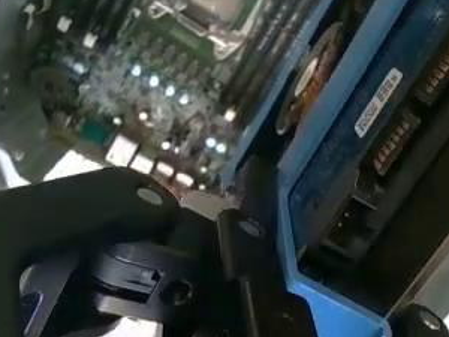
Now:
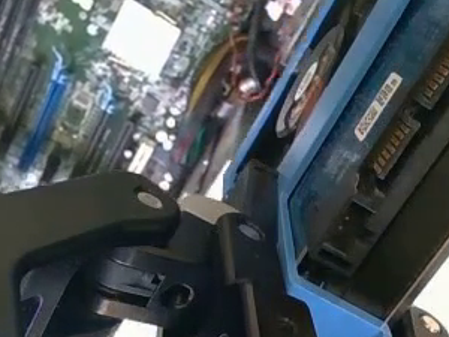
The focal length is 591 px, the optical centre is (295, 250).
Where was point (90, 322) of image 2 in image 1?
on the gripper
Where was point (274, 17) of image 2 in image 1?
out of view
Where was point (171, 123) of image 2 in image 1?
hidden
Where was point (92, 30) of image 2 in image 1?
hidden
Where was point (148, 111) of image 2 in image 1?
hidden
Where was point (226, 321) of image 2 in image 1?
on the gripper
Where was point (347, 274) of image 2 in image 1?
moved
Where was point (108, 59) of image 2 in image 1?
hidden
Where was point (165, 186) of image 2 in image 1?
hidden
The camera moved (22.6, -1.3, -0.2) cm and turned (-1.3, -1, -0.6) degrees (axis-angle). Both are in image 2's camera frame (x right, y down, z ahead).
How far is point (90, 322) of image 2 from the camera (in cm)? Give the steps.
Same point in image 1: it moves with the camera, so can't triangulate
Depth ≈ 9.9 cm
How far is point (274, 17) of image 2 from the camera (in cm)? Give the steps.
Same point in image 1: out of view, so can't triangulate
Depth ≈ 39.0 cm
